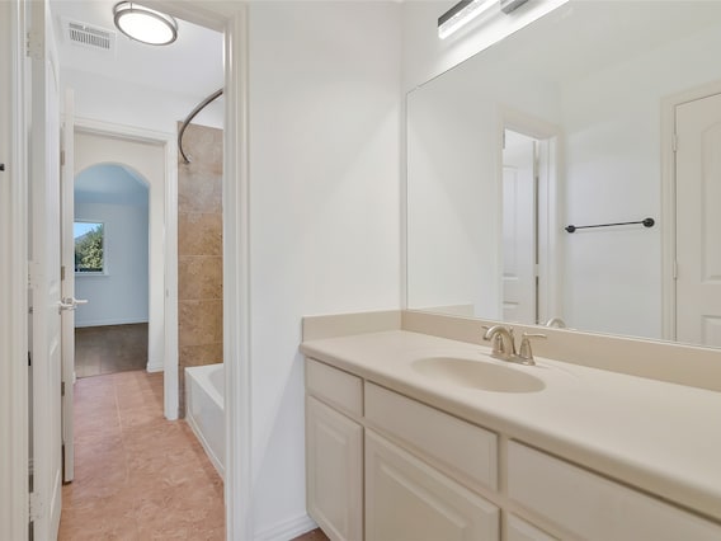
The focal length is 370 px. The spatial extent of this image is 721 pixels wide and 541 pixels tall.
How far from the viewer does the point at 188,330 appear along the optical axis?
283 centimetres

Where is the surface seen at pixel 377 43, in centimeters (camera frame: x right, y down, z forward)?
(8, -112, 183)

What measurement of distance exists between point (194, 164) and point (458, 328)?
7.80 ft

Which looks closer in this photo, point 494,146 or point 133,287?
point 494,146

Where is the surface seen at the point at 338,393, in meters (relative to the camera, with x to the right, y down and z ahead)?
(-0.09, 0.46, 1.36)

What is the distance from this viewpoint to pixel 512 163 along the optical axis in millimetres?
1617

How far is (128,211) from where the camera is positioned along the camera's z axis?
7.36 m

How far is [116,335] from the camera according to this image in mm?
5927

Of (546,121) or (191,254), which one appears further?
(191,254)

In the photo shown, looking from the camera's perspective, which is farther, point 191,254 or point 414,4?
point 191,254

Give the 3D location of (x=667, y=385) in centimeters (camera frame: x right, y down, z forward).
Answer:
(83, 31, 104)

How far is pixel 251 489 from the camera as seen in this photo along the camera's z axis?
4.75 feet

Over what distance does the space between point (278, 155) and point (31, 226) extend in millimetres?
896

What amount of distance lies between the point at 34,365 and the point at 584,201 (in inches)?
75.3

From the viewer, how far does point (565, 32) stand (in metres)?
1.36

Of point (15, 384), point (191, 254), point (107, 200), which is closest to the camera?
point (15, 384)

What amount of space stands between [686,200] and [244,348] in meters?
1.52

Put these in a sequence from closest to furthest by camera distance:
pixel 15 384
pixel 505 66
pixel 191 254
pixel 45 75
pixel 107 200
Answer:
1. pixel 15 384
2. pixel 45 75
3. pixel 505 66
4. pixel 191 254
5. pixel 107 200

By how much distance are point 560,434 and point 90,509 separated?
2.09 meters

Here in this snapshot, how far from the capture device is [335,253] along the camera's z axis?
1.68m

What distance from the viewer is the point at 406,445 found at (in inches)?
42.6

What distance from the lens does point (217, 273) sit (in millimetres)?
2960

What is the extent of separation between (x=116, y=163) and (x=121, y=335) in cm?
372
